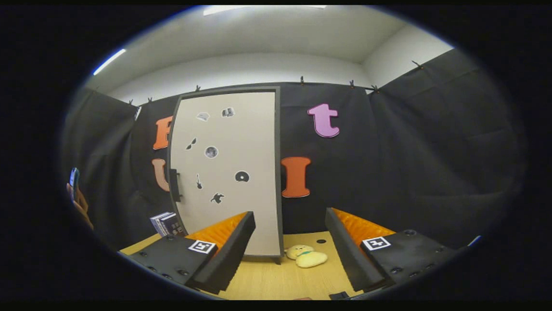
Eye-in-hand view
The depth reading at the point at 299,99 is 915 mm.
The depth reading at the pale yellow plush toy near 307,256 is 509 mm.
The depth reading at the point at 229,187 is 419 mm.
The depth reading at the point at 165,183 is 919 mm.
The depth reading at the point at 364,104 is 916 mm.
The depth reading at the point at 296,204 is 872 mm.
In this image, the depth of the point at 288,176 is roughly 877 mm.
